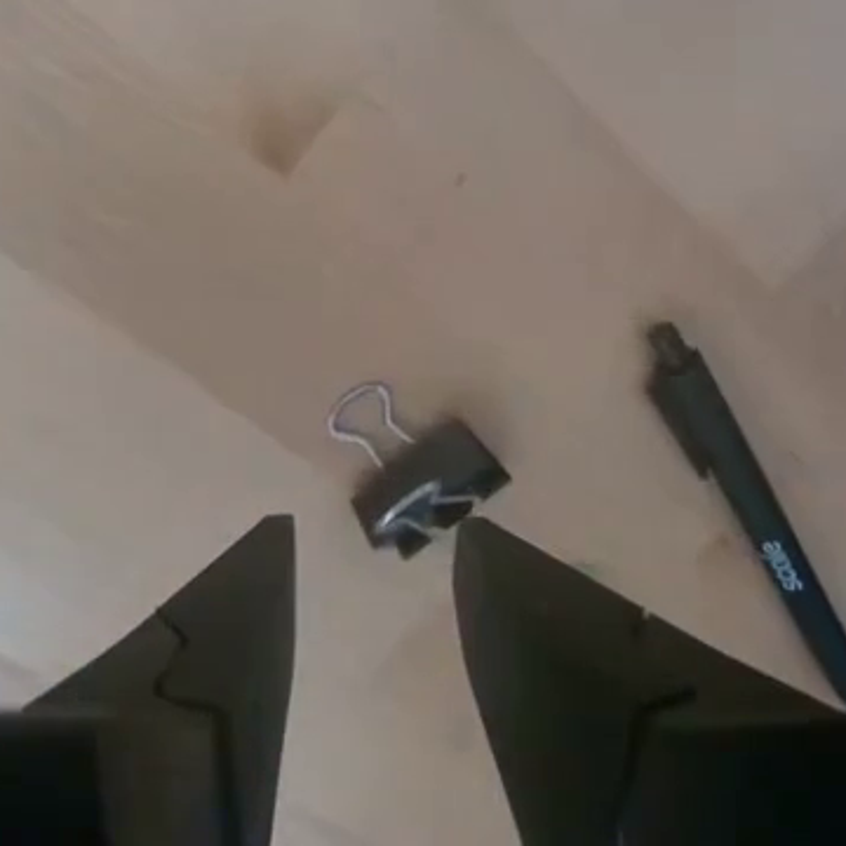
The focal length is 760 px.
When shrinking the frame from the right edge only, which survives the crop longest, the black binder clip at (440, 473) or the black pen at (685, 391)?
the black binder clip
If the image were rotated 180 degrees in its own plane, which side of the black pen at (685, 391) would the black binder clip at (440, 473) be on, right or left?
right
